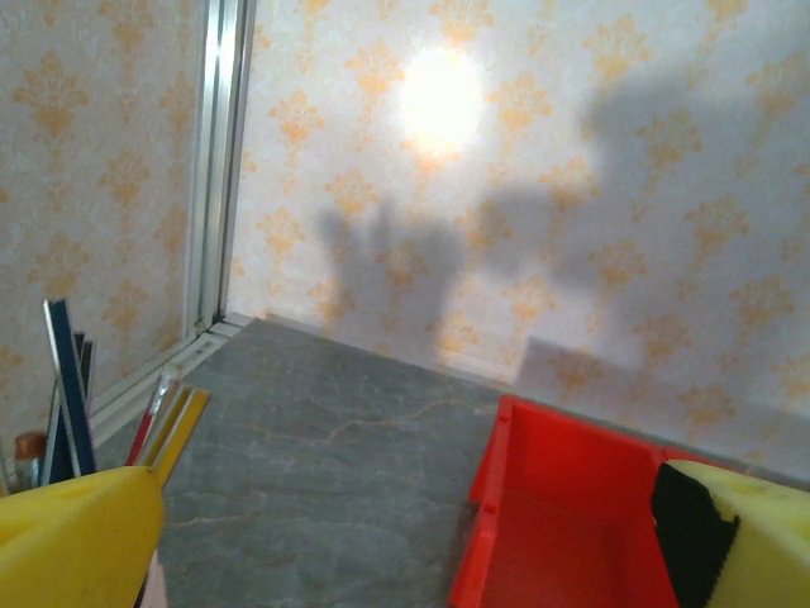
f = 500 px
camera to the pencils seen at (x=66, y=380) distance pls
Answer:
0.167 meters
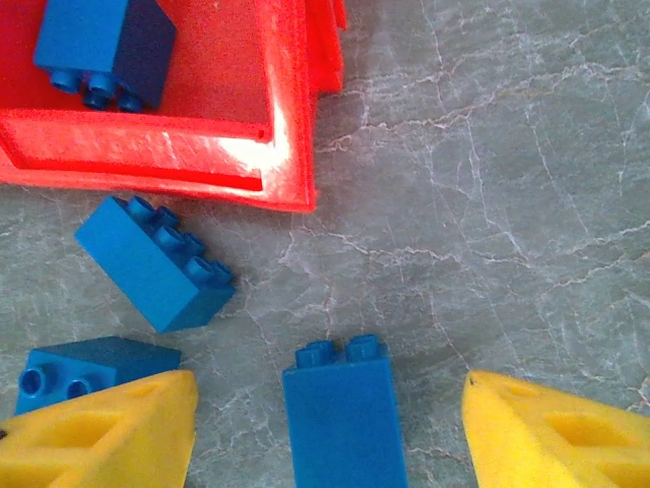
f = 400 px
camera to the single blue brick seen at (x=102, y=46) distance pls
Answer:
0.139 meters
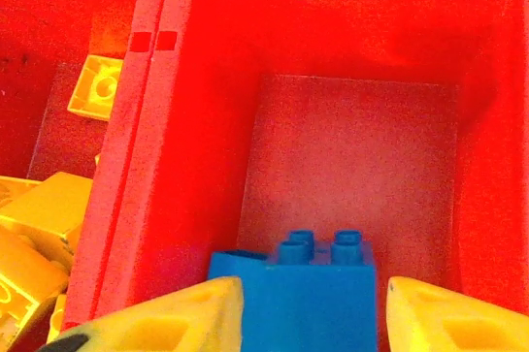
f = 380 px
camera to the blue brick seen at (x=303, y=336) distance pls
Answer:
0.122 meters
